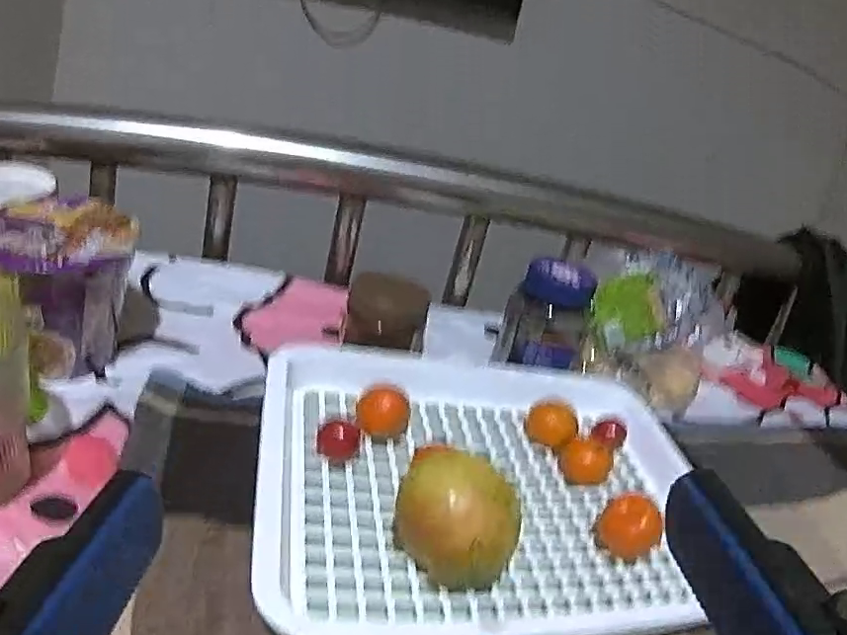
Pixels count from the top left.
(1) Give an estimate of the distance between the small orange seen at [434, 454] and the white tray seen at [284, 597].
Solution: approx 11.2 cm
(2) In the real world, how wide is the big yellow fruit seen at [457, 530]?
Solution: I'd estimate 6.9 cm.
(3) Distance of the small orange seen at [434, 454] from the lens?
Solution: 32.4 cm from the camera.
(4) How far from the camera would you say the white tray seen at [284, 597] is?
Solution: Approximately 26.5 cm.
